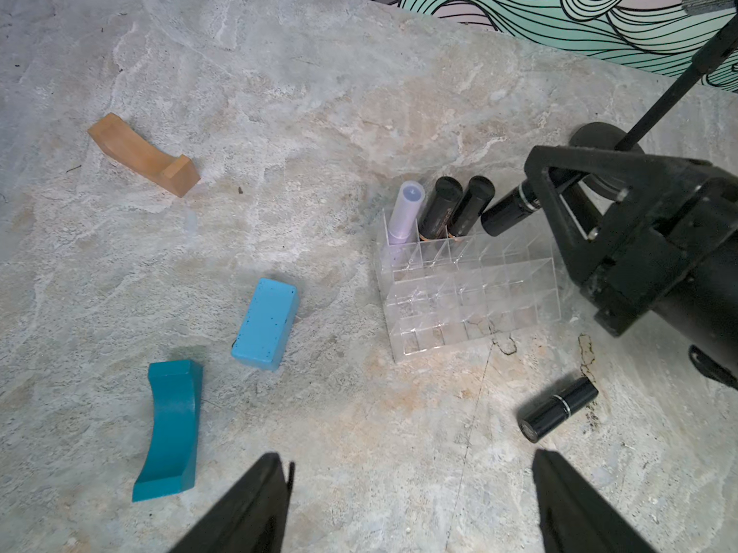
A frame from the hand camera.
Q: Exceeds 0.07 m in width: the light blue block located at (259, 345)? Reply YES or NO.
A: NO
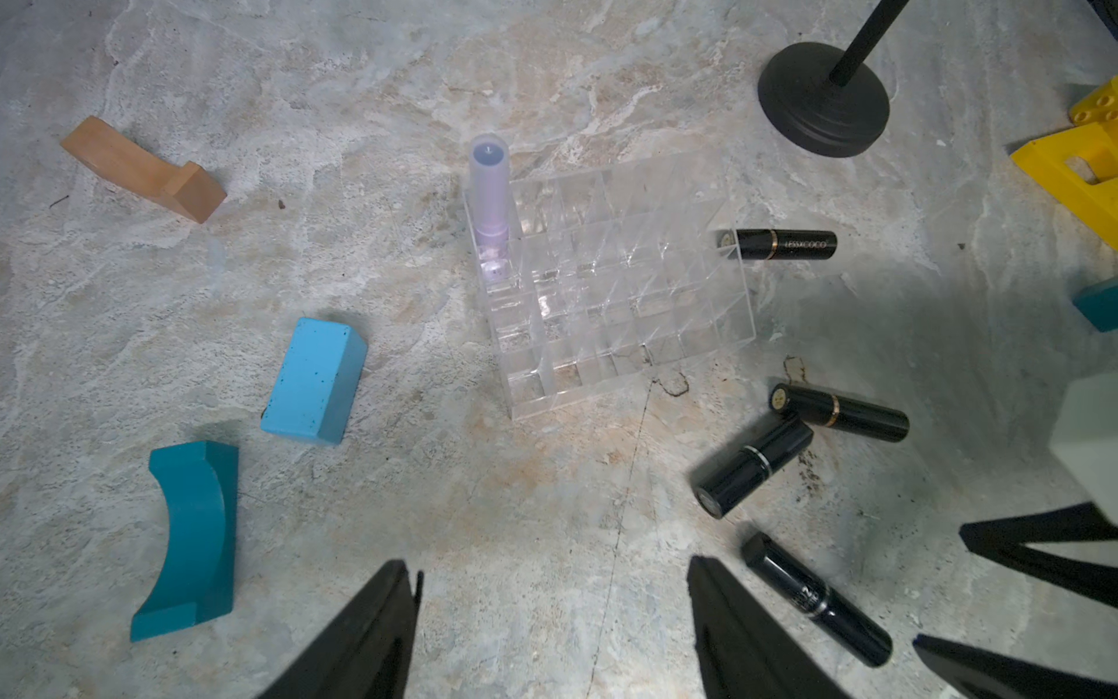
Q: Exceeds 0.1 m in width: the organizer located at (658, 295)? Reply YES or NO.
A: YES
